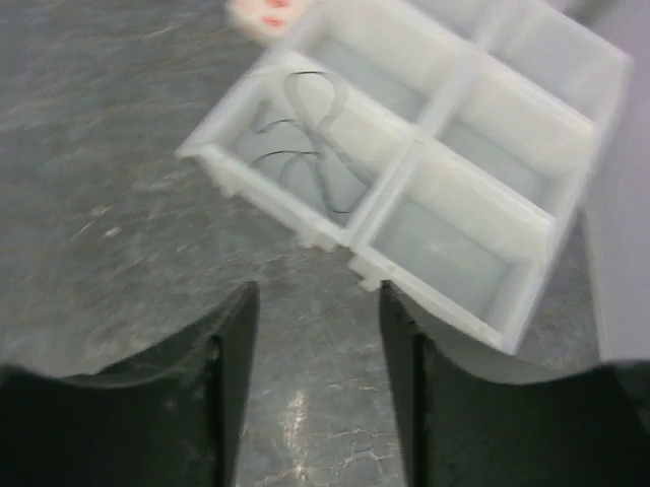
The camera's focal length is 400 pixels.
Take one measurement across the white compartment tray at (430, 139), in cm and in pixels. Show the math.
True size ~ 35.6 cm
Edge pixels: (263, 57), (579, 202)
Size in the image = sqrt((579 - 263)**2 + (202 - 57)**2) = 348 px
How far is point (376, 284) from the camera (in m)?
0.375
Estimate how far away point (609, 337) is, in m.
0.417
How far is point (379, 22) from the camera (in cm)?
41.1
